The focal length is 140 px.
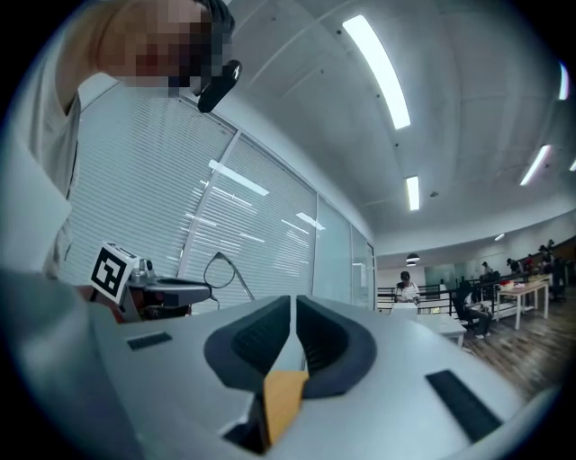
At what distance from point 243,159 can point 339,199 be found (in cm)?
168.9

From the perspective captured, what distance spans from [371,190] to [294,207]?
283.6 cm

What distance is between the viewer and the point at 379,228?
3899mm

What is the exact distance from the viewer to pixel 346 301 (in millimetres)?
1770

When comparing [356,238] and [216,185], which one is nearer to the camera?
[216,185]

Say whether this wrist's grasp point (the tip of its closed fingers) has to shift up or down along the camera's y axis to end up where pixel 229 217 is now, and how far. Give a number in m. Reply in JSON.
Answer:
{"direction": "up", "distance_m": 0.117}

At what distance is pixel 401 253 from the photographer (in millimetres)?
3332

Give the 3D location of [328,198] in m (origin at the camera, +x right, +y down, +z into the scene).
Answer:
(0.516, -0.428, 1.873)

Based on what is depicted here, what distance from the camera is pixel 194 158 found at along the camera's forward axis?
68.6cm

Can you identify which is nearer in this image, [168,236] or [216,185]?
[168,236]

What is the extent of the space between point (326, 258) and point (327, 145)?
204.6cm

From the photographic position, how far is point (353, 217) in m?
2.540

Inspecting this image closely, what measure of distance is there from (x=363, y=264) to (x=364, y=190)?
1.889 m

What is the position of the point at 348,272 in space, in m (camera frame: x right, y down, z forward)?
(0.875, 0.702, 1.975)

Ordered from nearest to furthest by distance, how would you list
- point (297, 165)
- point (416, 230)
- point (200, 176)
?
point (200, 176)
point (297, 165)
point (416, 230)

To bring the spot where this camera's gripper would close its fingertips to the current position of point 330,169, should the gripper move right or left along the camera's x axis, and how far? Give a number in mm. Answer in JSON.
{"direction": "right", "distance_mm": 656}

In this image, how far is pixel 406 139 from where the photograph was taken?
5.990 feet

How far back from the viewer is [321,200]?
1709mm

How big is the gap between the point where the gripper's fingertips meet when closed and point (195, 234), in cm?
74.6

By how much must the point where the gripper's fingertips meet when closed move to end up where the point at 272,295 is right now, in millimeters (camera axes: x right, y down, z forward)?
(-142, 436, 811)

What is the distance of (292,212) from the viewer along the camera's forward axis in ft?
4.106

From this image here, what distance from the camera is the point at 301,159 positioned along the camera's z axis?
155.4 cm

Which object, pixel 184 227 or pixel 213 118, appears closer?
pixel 184 227

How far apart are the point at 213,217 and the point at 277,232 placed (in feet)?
1.633

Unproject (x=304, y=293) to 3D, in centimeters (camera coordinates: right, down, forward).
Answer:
(10.8, 60.1, 116.6)

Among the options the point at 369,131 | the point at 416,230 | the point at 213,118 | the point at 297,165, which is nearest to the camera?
the point at 213,118

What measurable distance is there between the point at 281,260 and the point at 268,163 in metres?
0.861
